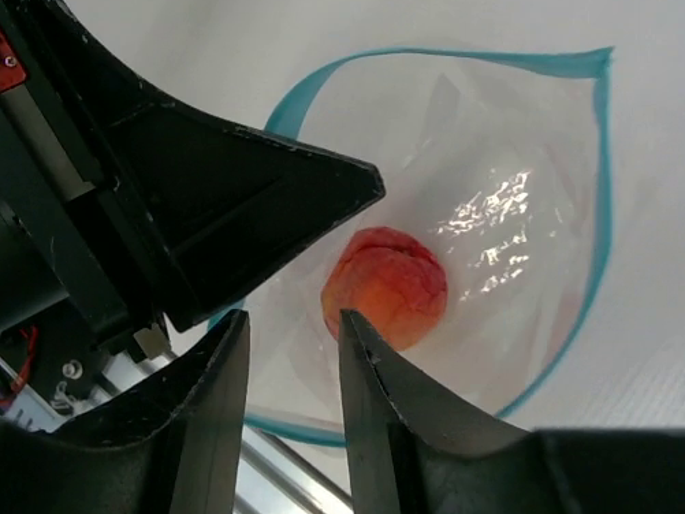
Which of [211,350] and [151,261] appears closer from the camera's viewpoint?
[211,350]

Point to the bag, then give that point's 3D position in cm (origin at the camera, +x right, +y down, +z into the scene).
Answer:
[510, 146], at (9.5, -6.2, 30.8)

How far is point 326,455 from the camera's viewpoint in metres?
0.320

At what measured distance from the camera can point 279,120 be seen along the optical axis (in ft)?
1.145

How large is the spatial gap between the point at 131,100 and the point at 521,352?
238mm

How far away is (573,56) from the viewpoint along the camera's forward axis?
30.3 centimetres

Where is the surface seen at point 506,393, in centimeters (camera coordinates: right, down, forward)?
(8.8, 7.3, 29.6)

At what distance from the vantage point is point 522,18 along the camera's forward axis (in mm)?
312

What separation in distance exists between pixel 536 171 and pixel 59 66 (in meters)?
0.250

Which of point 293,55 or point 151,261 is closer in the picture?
point 151,261

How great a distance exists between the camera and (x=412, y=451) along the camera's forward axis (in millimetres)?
61

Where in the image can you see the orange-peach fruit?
(384, 287)

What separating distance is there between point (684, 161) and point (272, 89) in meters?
0.241

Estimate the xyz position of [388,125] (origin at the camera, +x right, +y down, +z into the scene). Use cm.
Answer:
(2.8, -8.1, 32.8)

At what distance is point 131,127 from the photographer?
142 mm

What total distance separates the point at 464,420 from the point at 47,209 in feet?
0.336

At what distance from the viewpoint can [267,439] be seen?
330 mm

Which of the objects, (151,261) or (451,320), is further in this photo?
(451,320)

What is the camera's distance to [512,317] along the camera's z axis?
11.77 inches
